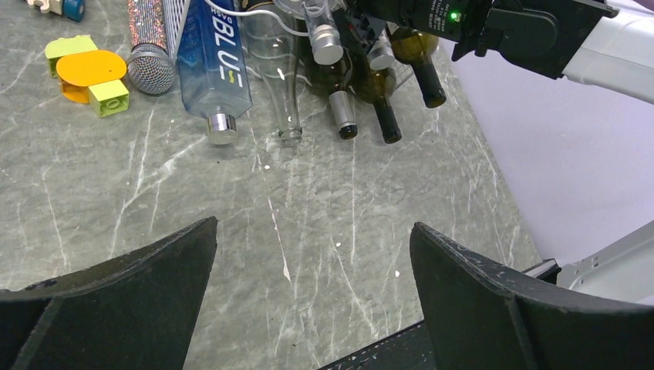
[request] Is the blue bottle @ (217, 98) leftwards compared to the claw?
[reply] yes
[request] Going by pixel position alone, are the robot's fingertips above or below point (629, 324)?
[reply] above
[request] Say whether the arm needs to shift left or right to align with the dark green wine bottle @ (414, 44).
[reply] right
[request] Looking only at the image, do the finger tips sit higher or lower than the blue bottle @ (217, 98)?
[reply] lower
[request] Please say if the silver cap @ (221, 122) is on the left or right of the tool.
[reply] left
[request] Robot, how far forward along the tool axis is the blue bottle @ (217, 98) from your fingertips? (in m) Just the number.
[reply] 0.22
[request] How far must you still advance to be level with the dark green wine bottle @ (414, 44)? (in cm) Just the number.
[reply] 38
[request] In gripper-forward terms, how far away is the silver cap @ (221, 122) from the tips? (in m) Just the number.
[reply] 0.21
